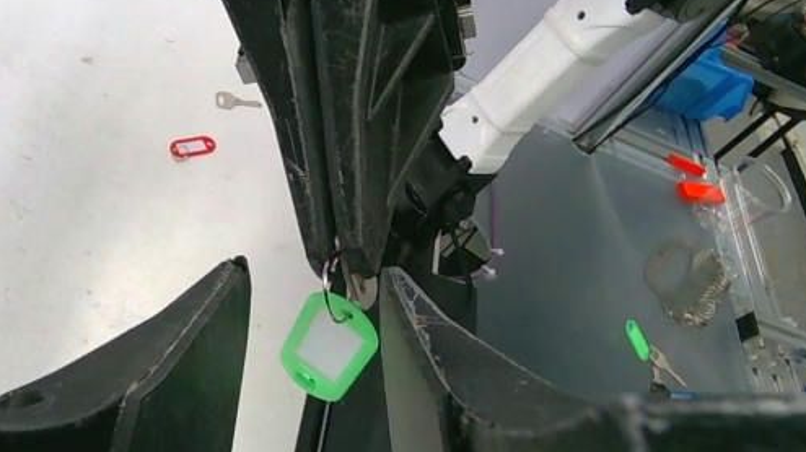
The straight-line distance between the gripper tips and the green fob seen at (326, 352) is 2.5 centimeters.
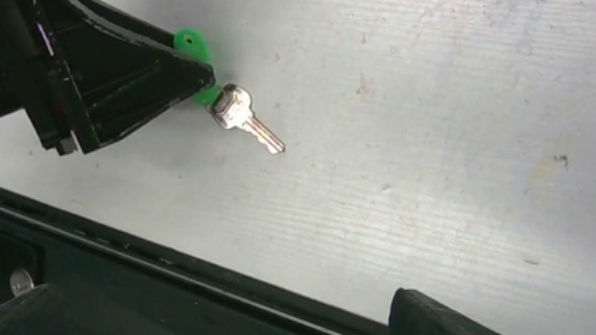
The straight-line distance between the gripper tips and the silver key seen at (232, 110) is 20.8 centimeters.
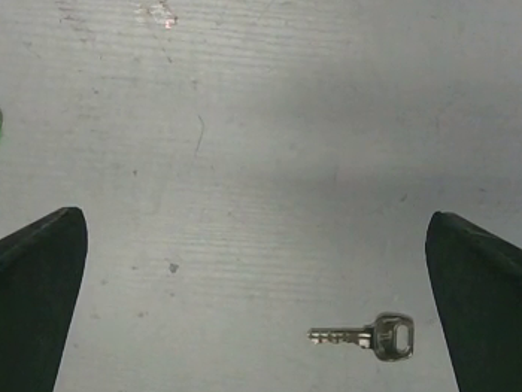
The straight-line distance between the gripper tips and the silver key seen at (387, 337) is 17.6 centimeters.
